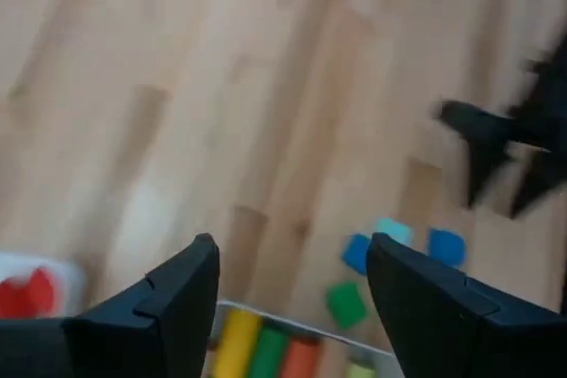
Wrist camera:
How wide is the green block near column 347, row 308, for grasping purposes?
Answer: A grasp on the green block near column 347, row 308 requires a jaw opening of about 1.3 inches.
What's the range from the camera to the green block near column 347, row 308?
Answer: In camera coordinates, the green block near column 347, row 308 has a depth of 12.8 inches.
